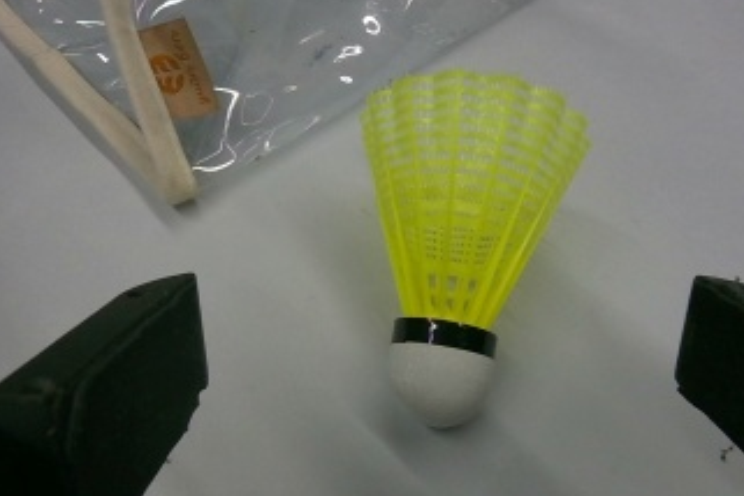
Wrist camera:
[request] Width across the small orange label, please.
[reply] 1.7cm.
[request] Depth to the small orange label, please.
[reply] 16.5cm.
